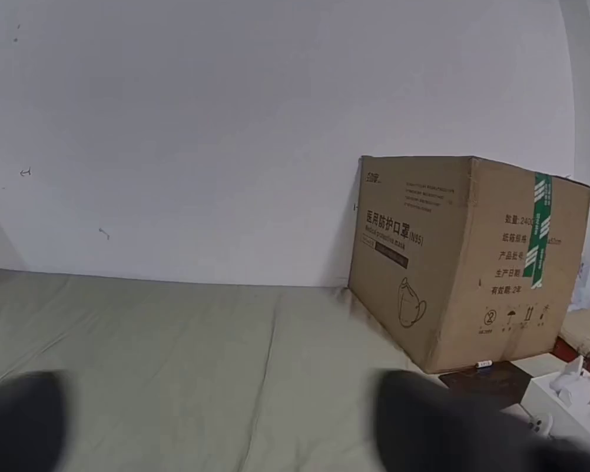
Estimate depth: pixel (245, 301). I'd estimate 1049 mm.
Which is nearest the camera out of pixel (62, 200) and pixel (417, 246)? It looks like pixel (417, 246) is nearer.
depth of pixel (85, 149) About 988 mm.
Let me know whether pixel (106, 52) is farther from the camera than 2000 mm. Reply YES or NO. NO
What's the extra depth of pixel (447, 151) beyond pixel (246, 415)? 729 mm, approximately.
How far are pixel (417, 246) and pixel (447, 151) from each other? About 626 mm apart.
